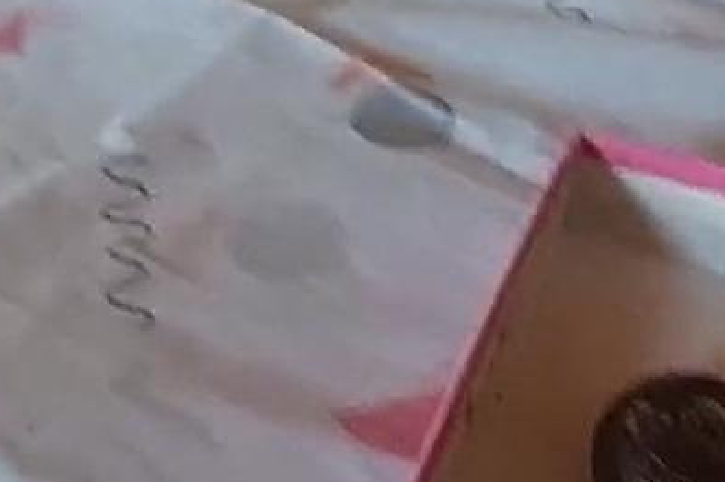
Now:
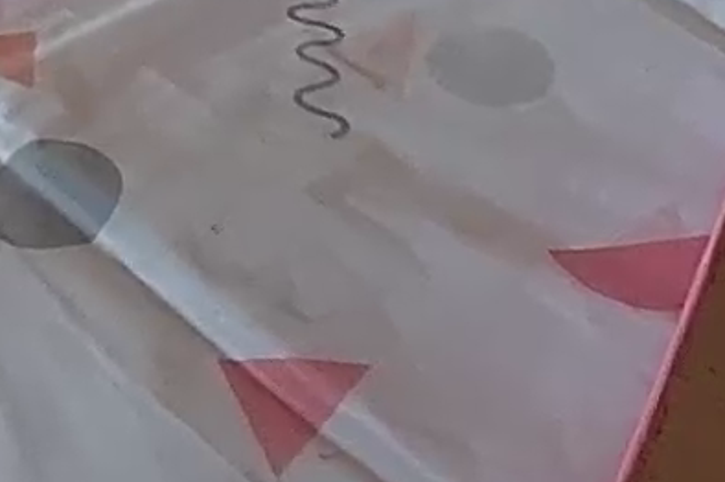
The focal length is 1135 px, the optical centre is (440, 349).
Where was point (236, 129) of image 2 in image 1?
[51, 332]
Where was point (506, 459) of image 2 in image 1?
out of view
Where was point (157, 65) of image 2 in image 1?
out of view
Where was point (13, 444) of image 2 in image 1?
out of view
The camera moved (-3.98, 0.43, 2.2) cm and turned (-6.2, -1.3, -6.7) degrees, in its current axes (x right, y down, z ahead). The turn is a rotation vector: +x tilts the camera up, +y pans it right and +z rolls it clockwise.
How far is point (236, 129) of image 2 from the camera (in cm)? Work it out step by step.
In image 1: (51, 332)
Lens distortion: too large to triangulate
Depth by eye: about 23.3 cm
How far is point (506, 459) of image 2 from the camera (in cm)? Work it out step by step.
In image 1: out of view, so can't triangulate
Depth by eye: about 19.2 cm
